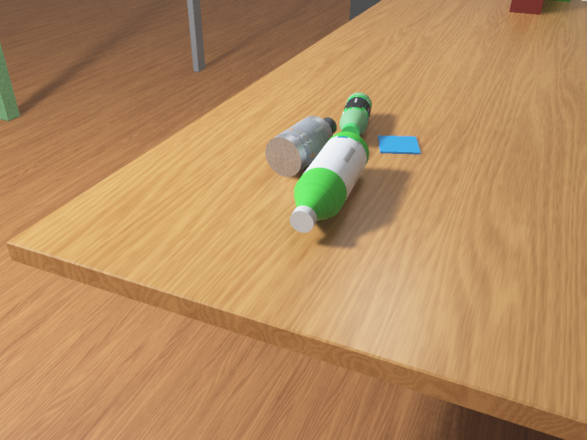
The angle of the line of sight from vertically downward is 58 degrees.
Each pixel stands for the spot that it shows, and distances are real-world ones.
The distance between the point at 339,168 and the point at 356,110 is 24.6cm.
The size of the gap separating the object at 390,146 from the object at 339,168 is 8.3cm.
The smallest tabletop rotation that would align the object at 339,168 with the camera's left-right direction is 70 degrees.
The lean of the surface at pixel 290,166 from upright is 0 degrees.
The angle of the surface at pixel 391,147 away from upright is 89 degrees.
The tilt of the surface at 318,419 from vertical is 90 degrees.
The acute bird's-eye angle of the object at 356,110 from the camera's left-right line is 78 degrees.
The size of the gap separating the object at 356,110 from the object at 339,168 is 8.3cm.
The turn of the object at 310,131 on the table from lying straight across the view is 58 degrees.
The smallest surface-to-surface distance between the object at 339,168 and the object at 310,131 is 1.0cm.
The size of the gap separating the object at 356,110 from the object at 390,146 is 2.4cm.
